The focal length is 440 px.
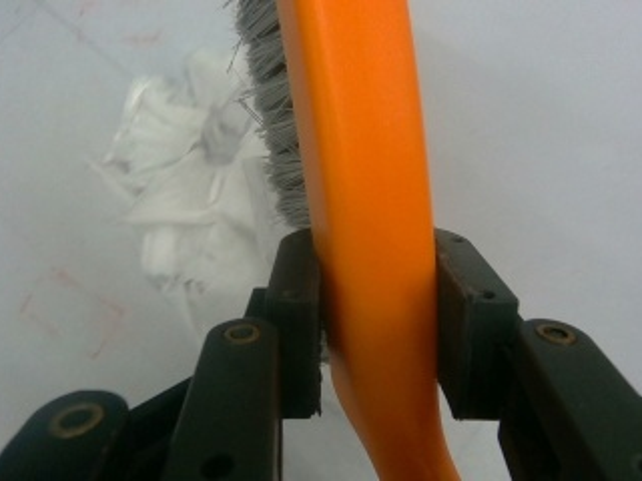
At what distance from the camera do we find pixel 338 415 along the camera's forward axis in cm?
18.3

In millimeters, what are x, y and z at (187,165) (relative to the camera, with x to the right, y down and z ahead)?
(-61, -35, 201)

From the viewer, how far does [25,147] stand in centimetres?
21.8

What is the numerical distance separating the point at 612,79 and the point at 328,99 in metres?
0.20

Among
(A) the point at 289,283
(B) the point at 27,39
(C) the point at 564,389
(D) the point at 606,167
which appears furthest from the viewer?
(B) the point at 27,39

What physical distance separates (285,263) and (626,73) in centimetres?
21.9

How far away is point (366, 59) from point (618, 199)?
7.03 inches

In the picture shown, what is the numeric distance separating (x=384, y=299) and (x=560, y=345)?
0.03m

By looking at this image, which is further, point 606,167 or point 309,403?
point 606,167

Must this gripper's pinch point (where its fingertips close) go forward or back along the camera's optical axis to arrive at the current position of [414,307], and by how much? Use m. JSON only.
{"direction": "back", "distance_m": 0.027}

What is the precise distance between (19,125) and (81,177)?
4.5 centimetres

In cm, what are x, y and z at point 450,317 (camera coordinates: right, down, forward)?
(2.4, 1.5, 8.1)

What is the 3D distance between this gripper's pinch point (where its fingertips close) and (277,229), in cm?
9.6

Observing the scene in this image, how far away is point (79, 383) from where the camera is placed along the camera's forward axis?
191 mm

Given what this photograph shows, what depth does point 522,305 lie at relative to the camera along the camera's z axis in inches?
7.48

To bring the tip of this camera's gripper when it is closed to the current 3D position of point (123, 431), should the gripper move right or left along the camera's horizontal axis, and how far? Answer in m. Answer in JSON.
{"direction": "left", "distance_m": 0.038}

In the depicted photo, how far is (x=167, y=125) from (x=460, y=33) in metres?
0.15

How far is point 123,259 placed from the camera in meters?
0.20

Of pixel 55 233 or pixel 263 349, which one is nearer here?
pixel 263 349

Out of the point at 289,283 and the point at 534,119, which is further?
the point at 534,119

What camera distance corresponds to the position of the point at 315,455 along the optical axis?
7.13 inches

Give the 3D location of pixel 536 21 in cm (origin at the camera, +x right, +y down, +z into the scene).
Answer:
(11.0, -11.2, 21.8)

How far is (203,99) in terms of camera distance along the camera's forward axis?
0.700ft

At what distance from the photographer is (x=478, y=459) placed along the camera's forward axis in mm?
178

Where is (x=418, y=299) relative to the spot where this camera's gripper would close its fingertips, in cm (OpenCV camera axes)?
(0.8, 0.3, -2.7)

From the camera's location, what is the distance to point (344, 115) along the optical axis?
0.258 ft

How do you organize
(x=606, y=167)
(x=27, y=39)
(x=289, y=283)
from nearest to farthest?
(x=289, y=283) < (x=606, y=167) < (x=27, y=39)
